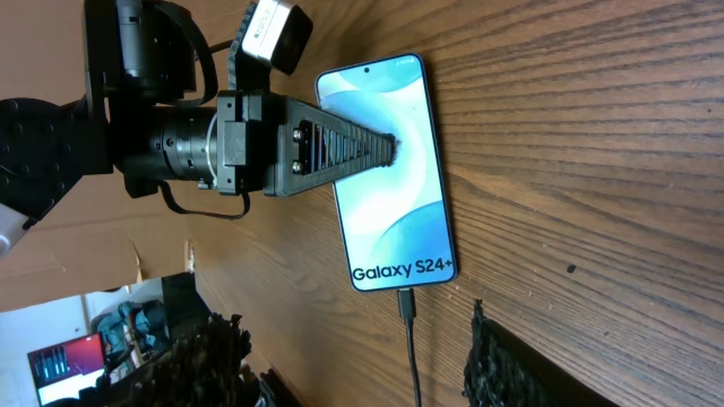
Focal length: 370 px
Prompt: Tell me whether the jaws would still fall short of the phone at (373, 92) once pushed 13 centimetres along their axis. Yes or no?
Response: yes

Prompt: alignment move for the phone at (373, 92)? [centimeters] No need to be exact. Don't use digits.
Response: right by one centimetre / up by four centimetres

